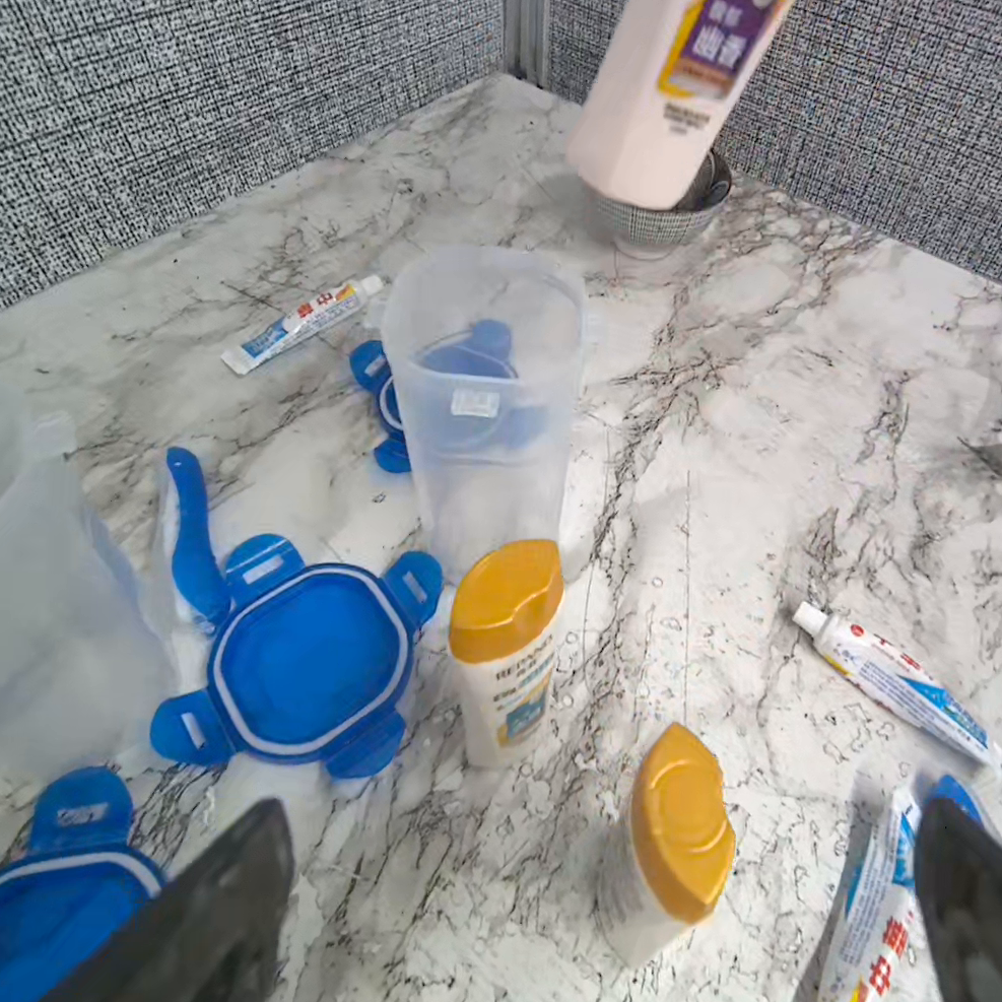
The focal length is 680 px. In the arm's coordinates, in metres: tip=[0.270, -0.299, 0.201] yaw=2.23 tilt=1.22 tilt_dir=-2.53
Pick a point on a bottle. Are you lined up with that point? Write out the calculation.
Bottle: at (515, 582)
Spot straight below the gripper: (530, 999)
Error right in the image ≈ -0.013 m
Error up in the image ≈ 0.084 m
Image right, in the arm's axes = (cos(yaw), sin(yaw)) = (cos(2.23), sin(2.23)) = (-0.612, 0.790)
Image up, in the arm's axes = (-sin(yaw), cos(yaw)) = (-0.790, -0.612)
Move = error right · image right + error up · image up = -0.013 · (-0.612, 0.790) + 0.084 · (-0.790, -0.612) = (-0.058, -0.062) m
New position = tip + move = (0.270, -0.299) + (-0.058, -0.062) = (0.212, -0.361) m
Length of the move = √((-0.058)² + (-0.062)²) = 0.085 m
Lined up (within 0.02 m)? 0.085 ≥ 0.02, so no
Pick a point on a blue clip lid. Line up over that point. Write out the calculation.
Blue clip lid: at (48, 908)
Spot straight below the gripper: (530, 999)
Error right in the image ≈ -0.168 m
Error up in the image ≈ 0.023 m
Image right, in the arm's axes = (cos(yaw), sin(yaw)) = (cos(2.23), sin(2.23)) = (-0.612, 0.790)
Image up, in the arm's axes = (-sin(yaw), cos(yaw)) = (-0.790, -0.612)
Move = error right · image right + error up · image up = -0.168 · (-0.612, 0.790) + 0.023 · (-0.790, -0.612) = (0.085, -0.147) m
New position = tip + move = (0.270, -0.299) + (0.085, -0.147) = (0.355, -0.446) m
Length of the move = √(0.085² + (-0.147)²) = 0.170 m
Lined up before the move (within 0.02 m)? 0.170 ≥ 0.02, so no
